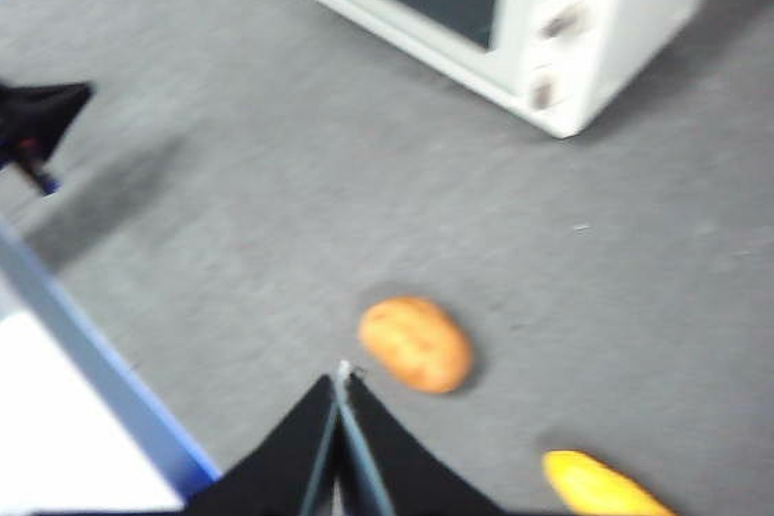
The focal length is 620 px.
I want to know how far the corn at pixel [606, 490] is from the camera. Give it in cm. ~42.5 centimetres.
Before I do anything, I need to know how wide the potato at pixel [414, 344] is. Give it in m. ~0.064 metres.
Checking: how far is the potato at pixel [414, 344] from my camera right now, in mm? ~470 millimetres.
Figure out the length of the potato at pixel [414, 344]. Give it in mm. ~92 millimetres.
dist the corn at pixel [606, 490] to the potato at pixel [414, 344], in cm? ~16.2 centimetres.
